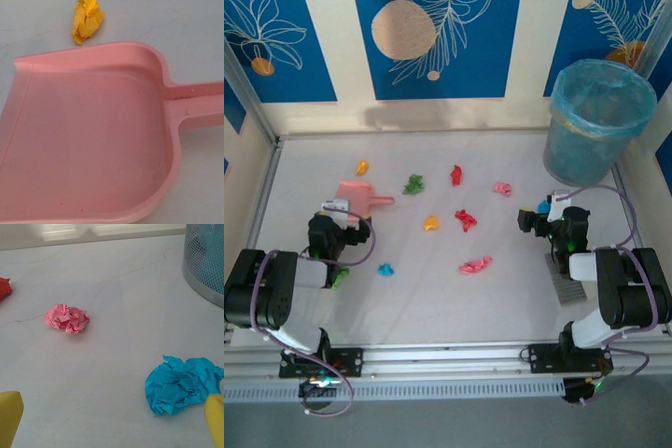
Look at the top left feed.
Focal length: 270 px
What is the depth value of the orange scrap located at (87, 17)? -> about 26.1 cm
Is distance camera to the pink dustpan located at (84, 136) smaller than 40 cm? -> yes
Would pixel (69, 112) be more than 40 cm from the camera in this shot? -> no
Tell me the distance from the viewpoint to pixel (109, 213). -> about 15.2 cm
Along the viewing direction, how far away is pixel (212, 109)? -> about 16.6 cm
